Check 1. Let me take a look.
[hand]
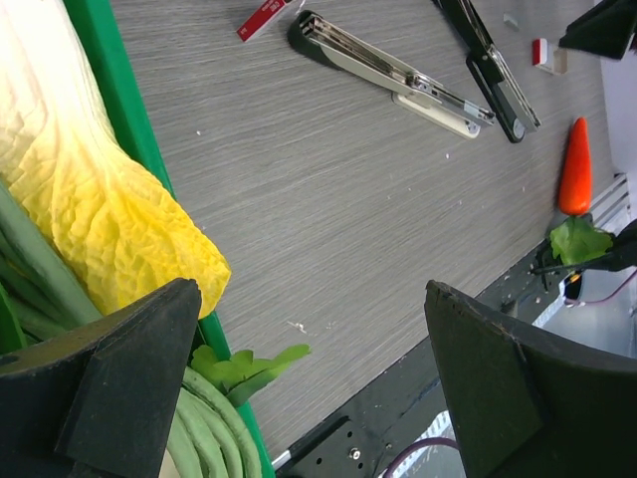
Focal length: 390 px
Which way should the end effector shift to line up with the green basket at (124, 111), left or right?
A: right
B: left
B
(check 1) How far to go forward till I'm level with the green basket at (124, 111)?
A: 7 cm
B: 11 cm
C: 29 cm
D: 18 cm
B
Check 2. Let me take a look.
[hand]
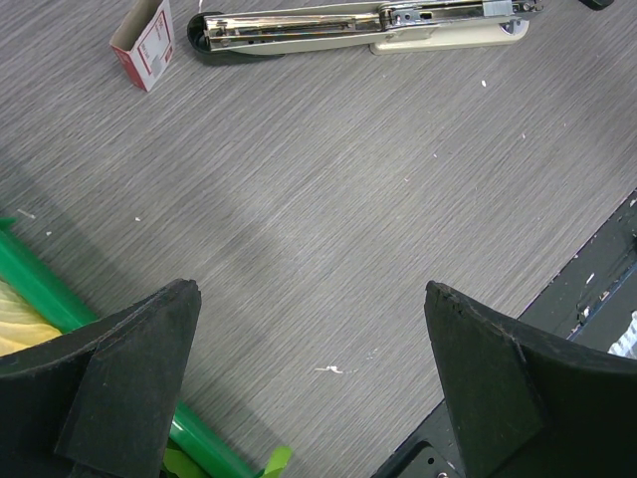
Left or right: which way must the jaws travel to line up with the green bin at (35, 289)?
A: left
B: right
A
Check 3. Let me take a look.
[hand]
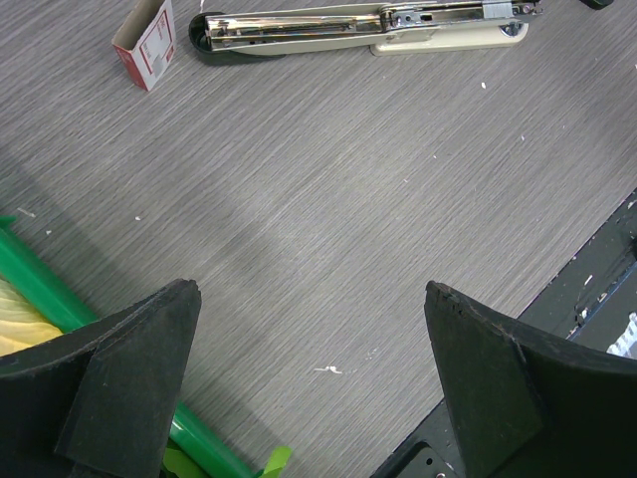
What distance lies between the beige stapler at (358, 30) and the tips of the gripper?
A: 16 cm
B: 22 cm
B
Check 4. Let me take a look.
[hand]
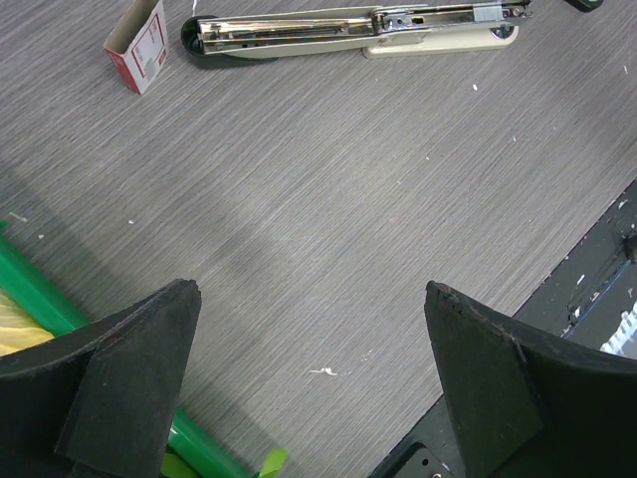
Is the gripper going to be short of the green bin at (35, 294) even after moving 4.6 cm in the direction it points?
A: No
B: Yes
A
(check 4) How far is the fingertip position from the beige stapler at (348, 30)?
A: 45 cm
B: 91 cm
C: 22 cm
C
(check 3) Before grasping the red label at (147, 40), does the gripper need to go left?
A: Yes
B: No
A
